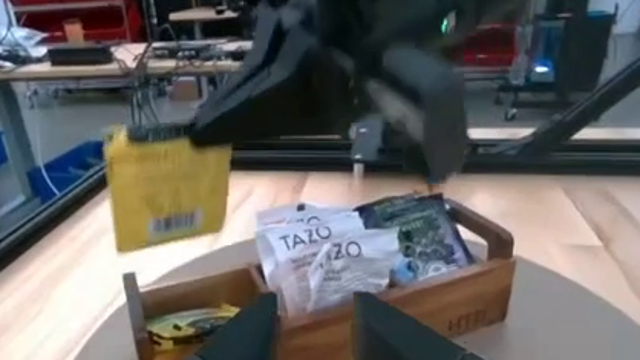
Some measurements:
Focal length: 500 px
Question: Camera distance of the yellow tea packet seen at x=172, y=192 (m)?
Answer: About 0.257 metres from the camera.

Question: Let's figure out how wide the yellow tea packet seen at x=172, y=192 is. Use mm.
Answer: Somewhere near 63 millimetres.

